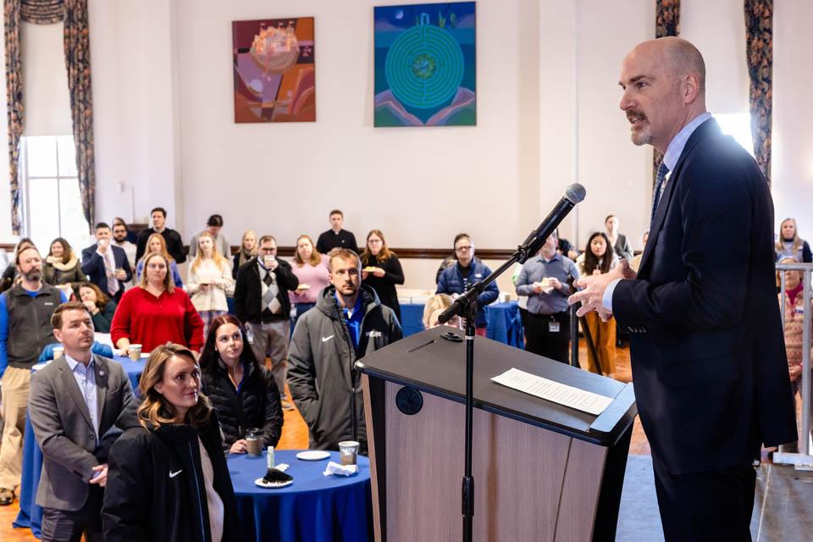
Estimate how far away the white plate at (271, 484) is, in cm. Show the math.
Edges: (254, 481), (292, 483)
Physical span ≈ 15.2 cm
Span in the image = √((292 − 254)² + (483 − 481)²) = 38 px
Focal length ≈ 860 px
Depth = focal length × physical span / span in the image = 860 × 15.2 / 38 = 344.0 cm
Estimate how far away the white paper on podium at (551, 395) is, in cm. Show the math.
Edges: (497, 375), (606, 408)
Physical span ≈ 25.5 cm
Span in the image = √((606 − 497)² + (408 − 375)²) = 114 px
Depth = focal length × physical span / span in the image = 860 × 25.5 / 114 = 192.4 cm
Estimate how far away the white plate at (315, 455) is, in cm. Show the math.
Edges: (296, 455), (330, 455)
Physical span ≈ 15.1 cm
Span in the image = 330 − 296 = 34 px
Depth = focal length × physical span / span in the image = 860 × 15.1 / 34 = 381.9 cm
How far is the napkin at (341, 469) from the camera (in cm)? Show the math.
Edges: (325, 468), (358, 470)
Physical span ≈ 13.4 cm
Span in the image = √((358 − 325)² + (470 − 468)²) = 33 px
Depth = focal length × physical span / span in the image = 860 × 13.4 / 33 = 349.2 cm
